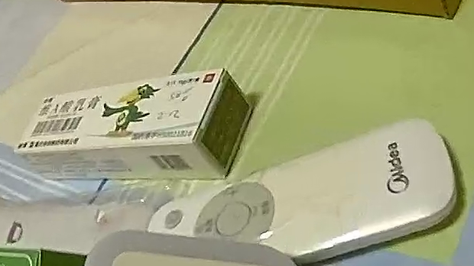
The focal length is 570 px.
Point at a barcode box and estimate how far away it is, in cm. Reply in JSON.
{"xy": [174, 124], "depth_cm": 22.9}
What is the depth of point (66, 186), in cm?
29.6
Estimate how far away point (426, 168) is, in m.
0.168
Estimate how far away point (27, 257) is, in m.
0.176
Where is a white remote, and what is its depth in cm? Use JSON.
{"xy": [378, 186], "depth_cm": 17.4}
